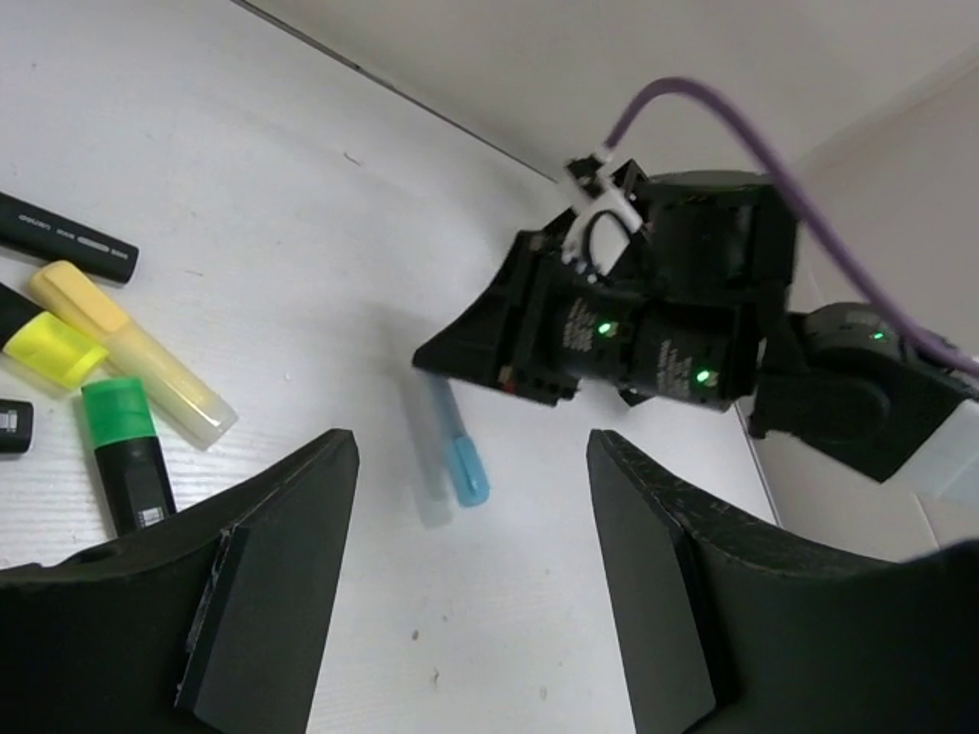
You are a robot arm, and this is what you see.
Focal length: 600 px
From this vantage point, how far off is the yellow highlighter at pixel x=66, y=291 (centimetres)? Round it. Maybe 28 cm.
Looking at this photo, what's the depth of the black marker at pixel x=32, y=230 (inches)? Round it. About 11 in.
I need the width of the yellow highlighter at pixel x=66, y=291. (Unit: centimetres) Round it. I'd say 2 cm.
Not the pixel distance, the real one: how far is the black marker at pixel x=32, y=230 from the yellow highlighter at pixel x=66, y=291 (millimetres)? I get 36 mm.
